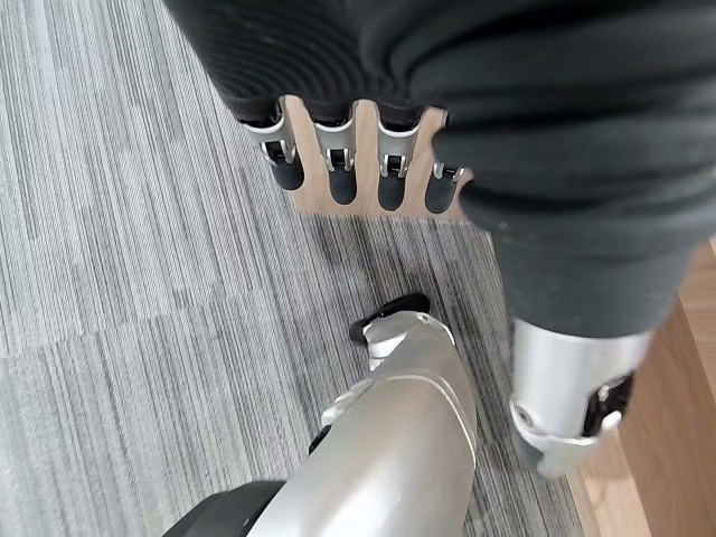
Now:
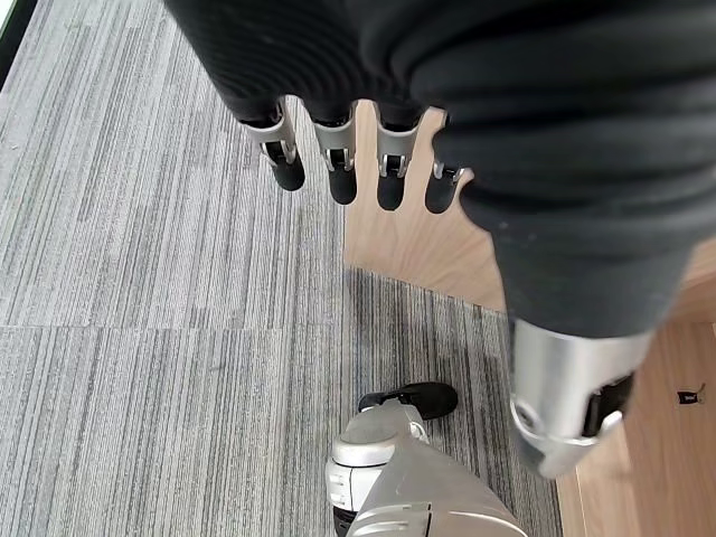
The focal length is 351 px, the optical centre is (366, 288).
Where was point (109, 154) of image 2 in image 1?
[30, 164]
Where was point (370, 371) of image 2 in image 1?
[351, 303]
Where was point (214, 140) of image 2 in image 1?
[129, 118]
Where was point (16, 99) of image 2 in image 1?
out of view
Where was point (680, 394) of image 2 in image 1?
hidden
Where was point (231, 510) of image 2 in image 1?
[268, 443]
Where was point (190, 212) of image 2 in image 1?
[134, 200]
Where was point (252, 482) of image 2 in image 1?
[278, 417]
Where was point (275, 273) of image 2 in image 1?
[238, 238]
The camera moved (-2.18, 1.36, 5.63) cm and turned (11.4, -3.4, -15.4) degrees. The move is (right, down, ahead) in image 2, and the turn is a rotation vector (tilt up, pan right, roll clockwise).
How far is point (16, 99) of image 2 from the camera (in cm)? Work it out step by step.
In image 1: out of view, so can't triangulate
Depth ≈ 79.1 cm
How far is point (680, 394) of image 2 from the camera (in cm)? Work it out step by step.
In image 1: hidden, so can't triangulate
Depth ≈ 60.9 cm
